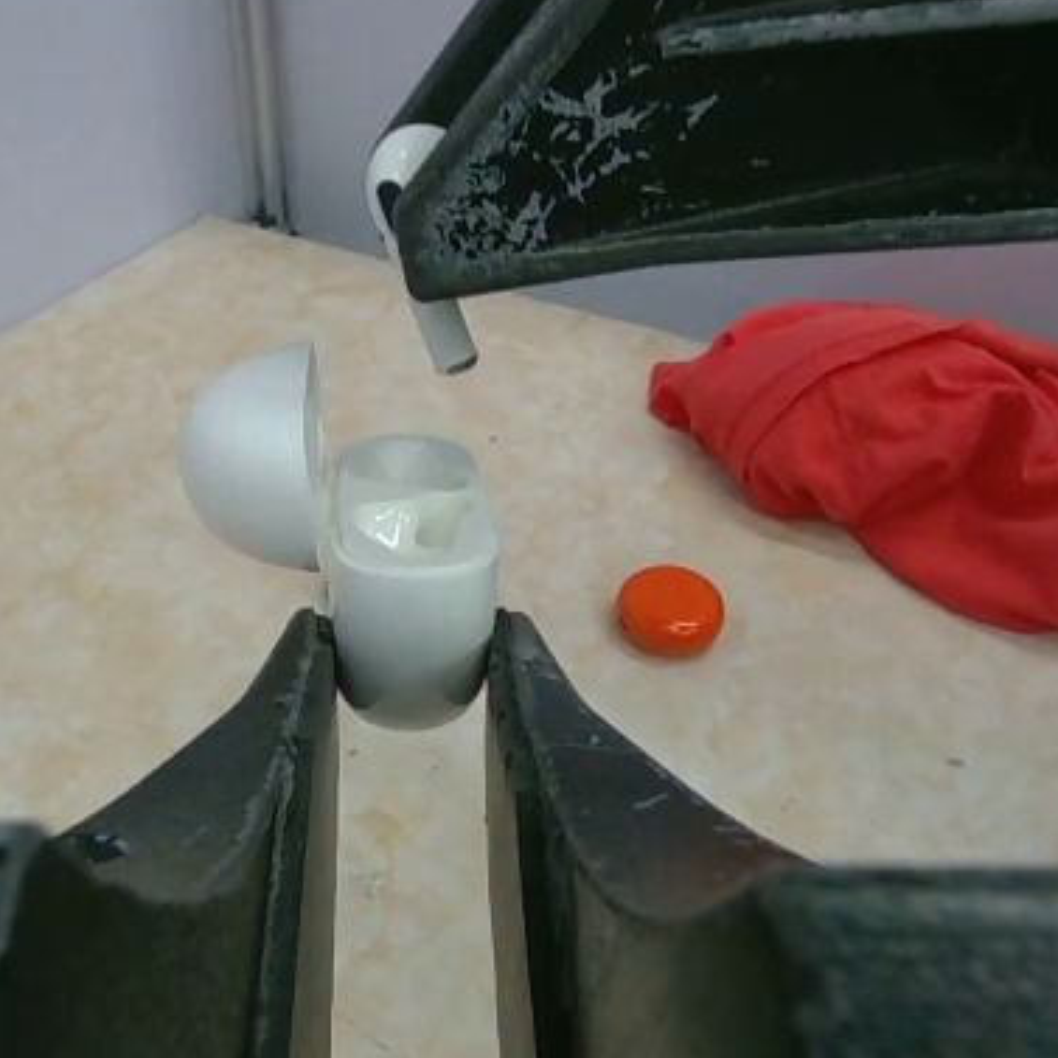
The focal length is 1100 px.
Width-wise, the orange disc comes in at 4.6 cm.
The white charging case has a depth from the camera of 13.2 cm.
